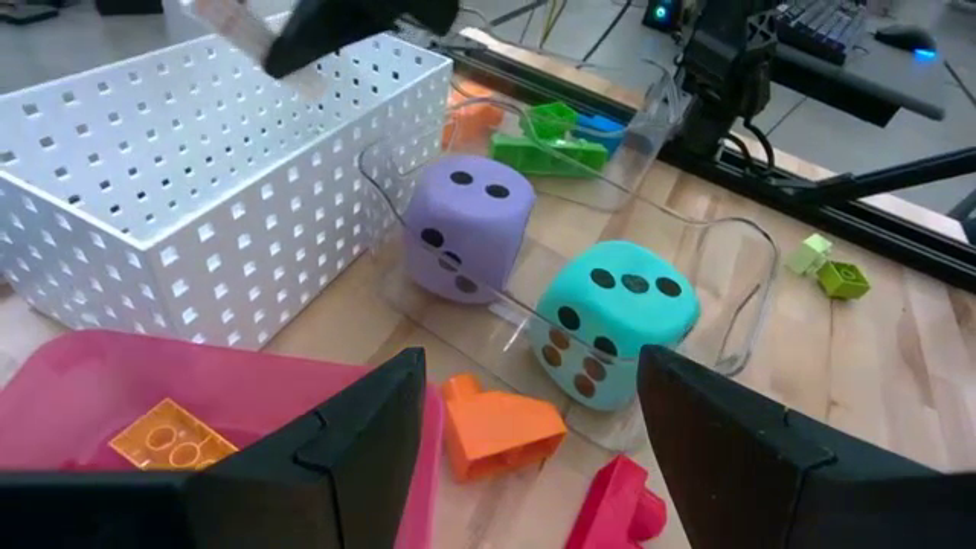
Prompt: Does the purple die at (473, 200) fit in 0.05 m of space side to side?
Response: no

